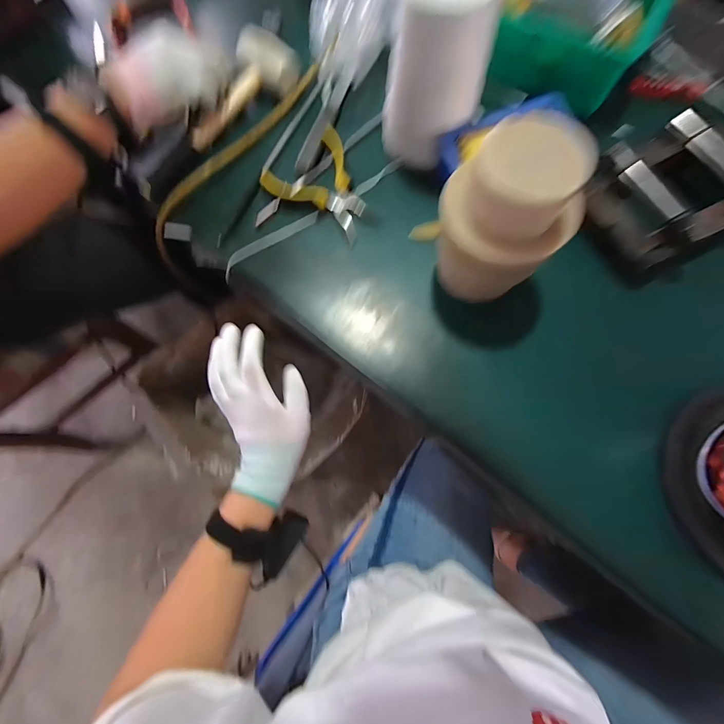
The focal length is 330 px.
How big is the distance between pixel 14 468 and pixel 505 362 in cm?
154.4

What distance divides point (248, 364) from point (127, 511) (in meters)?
1.05

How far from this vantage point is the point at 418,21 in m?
0.31

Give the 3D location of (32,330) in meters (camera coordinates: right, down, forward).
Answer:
(-0.683, -0.064, 0.688)

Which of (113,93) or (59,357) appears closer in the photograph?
(113,93)

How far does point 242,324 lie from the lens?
0.77m

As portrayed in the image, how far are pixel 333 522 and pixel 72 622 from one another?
0.84 meters

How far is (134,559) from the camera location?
39.35 inches

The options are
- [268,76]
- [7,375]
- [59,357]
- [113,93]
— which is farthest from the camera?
[59,357]

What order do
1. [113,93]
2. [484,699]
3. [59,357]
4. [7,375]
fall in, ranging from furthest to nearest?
[59,357] → [7,375] → [113,93] → [484,699]

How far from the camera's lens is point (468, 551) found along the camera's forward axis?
498mm

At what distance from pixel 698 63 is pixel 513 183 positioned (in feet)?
1.65

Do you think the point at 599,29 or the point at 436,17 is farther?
the point at 599,29

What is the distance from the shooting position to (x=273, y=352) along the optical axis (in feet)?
2.67

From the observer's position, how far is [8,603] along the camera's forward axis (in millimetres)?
1002

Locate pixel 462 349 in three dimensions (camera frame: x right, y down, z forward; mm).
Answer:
(112, -14, 368)

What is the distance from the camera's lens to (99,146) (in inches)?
14.85

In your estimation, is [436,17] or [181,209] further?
[181,209]

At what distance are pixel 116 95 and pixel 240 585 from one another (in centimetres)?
54.6

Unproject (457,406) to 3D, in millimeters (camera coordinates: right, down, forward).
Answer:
(99, 46, 346)

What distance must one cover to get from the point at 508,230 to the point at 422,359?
151 millimetres

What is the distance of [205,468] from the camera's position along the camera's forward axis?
620 millimetres

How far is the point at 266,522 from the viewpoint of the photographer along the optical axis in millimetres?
352
